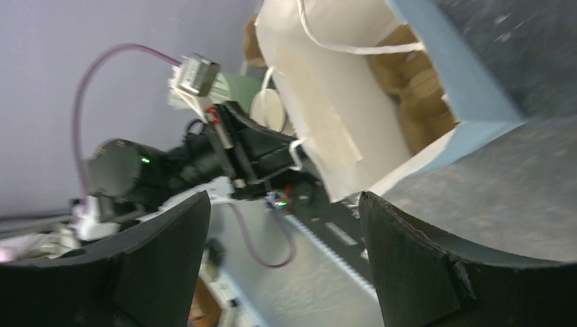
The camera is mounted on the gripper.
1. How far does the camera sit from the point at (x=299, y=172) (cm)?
about 65.4 cm
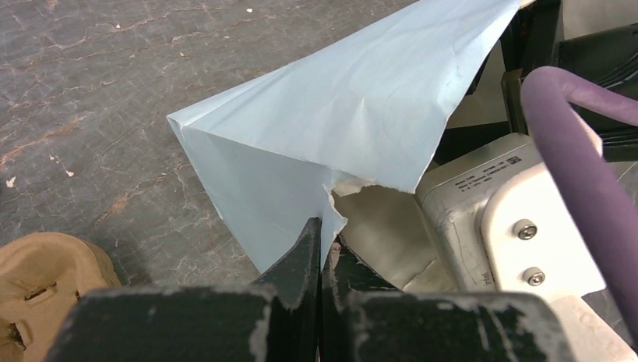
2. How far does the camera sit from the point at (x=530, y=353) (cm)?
about 2.9 cm
